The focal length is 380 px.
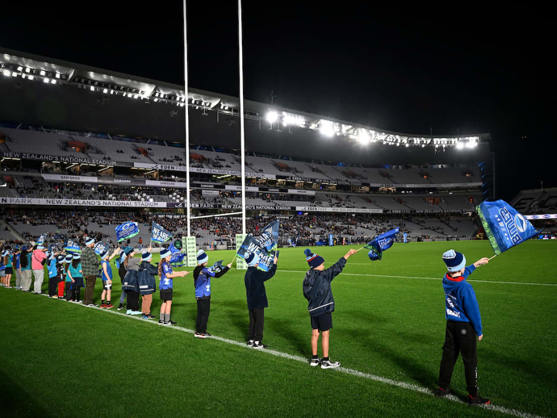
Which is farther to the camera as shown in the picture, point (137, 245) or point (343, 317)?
point (137, 245)

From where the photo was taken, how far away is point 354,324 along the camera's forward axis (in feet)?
26.7

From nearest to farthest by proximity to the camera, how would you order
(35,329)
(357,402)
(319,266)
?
(357,402)
(319,266)
(35,329)

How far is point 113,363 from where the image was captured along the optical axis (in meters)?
6.10

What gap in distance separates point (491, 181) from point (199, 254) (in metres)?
81.7

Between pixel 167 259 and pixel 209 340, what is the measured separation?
227 centimetres

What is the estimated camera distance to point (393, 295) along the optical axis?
11.5 metres

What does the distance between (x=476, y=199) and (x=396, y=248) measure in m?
47.8

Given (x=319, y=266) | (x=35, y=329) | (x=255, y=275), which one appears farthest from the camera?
(x=35, y=329)

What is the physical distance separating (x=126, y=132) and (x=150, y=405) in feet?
186

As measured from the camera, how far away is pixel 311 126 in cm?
5604

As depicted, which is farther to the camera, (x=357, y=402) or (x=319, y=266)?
(x=319, y=266)

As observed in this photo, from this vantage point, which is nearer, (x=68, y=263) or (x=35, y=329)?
(x=35, y=329)

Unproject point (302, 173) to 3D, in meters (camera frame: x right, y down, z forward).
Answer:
(4.42, -6.53, 69.28)

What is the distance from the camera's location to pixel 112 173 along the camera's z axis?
176 feet

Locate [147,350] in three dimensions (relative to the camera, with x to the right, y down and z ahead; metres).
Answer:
(-2.31, 2.49, 6.71)

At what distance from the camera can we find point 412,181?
3063 inches

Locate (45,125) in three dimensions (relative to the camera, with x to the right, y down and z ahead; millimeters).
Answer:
(-30390, -10861, 50073)

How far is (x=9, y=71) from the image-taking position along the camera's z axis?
32.3 meters

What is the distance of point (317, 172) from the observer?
71391mm

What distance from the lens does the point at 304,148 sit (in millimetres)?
70080

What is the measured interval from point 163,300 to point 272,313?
2.67 meters

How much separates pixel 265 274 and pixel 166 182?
5002cm
